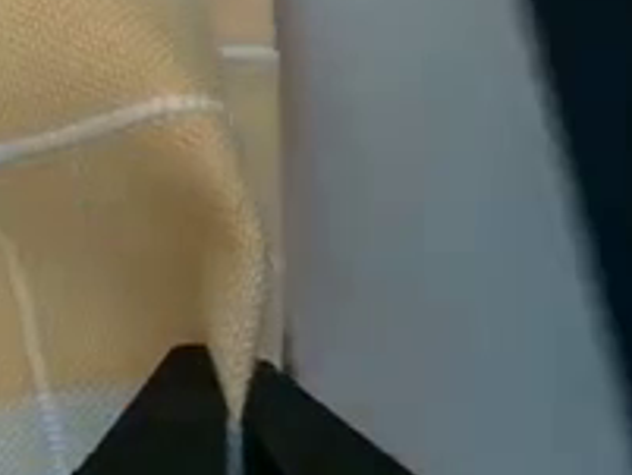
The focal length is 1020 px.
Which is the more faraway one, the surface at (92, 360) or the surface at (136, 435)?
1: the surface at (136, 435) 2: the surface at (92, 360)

2

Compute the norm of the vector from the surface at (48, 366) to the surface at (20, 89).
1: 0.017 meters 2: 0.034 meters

2

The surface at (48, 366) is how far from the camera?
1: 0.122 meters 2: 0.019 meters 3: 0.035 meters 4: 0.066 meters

1

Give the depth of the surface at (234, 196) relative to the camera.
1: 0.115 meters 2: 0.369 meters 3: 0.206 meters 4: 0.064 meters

1

